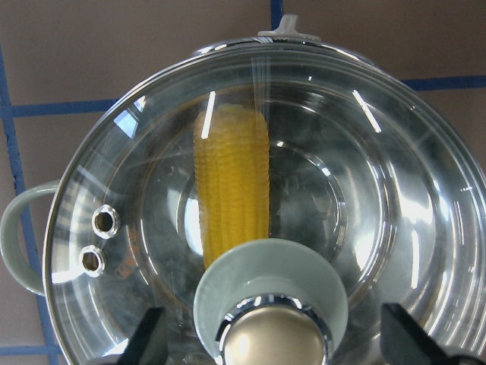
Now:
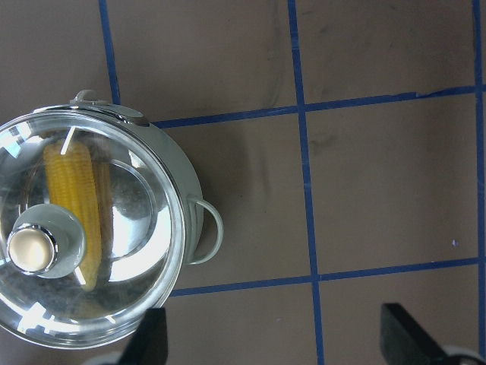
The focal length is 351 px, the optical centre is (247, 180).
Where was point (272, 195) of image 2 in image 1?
out of view
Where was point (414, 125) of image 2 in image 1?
out of view
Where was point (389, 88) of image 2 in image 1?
out of view
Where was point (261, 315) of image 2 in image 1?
out of view
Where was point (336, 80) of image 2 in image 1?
out of view
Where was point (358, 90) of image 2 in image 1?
out of view
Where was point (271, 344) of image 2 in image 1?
out of view
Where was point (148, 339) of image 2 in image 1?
on the gripper
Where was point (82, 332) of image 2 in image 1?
out of view
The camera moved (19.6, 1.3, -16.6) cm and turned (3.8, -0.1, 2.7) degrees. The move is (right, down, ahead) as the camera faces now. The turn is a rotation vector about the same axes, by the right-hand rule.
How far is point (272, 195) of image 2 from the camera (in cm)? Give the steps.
In image 1: out of view, so can't triangulate
Depth ≈ 48.5 cm
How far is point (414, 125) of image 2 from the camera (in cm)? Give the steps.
In image 1: out of view, so can't triangulate
Depth ≈ 47.1 cm
